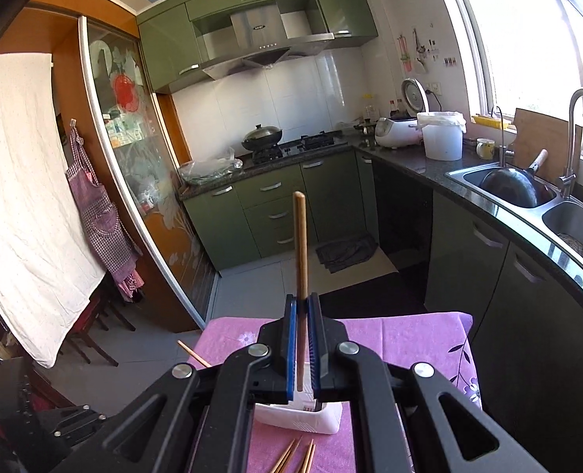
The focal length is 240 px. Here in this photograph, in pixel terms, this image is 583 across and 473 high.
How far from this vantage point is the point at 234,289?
182.9 cm

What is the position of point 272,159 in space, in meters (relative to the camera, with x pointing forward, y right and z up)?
(1.689, -0.136, 0.558)

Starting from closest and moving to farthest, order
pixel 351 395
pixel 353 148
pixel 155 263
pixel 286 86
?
pixel 351 395 < pixel 155 263 < pixel 353 148 < pixel 286 86

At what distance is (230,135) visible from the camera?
193.7 centimetres

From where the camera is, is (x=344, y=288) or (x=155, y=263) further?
(x=344, y=288)

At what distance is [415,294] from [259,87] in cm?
196.5

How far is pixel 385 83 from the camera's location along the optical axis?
5.121ft

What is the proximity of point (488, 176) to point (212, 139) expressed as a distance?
2010mm

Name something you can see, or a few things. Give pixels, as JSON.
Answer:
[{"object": "double sink", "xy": [547, 209]}, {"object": "stove", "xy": [291, 146]}]

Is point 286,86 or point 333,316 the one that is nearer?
point 333,316

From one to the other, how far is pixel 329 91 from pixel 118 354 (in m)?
2.866

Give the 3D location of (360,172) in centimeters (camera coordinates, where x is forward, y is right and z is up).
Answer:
(163.4, 48.4, 45.6)

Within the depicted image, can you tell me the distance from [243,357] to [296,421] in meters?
0.261

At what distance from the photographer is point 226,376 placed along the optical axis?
2.38 inches

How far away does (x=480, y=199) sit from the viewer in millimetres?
574

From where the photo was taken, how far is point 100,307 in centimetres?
140.8

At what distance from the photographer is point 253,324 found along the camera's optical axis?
1.764ft

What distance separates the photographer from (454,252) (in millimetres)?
756
